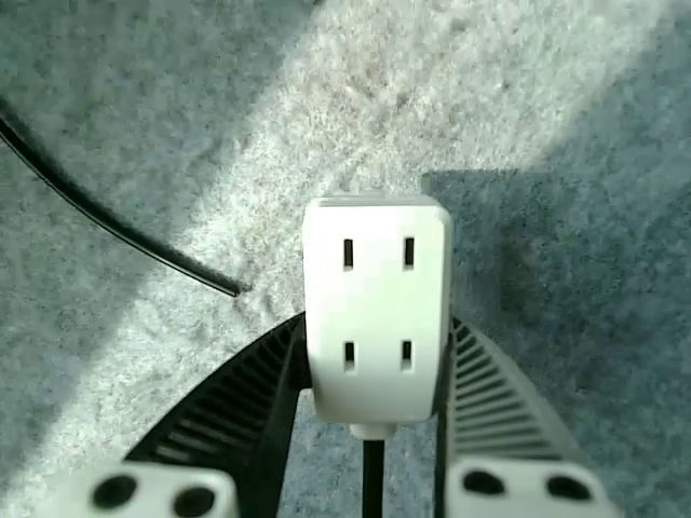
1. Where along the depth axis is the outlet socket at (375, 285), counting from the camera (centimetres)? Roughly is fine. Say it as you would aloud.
eleven centimetres
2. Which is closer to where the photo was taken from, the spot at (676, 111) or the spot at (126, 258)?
the spot at (676, 111)
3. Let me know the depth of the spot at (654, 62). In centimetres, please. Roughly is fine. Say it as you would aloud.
thirteen centimetres
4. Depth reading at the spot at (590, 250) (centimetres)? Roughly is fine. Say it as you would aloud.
fifteen centimetres
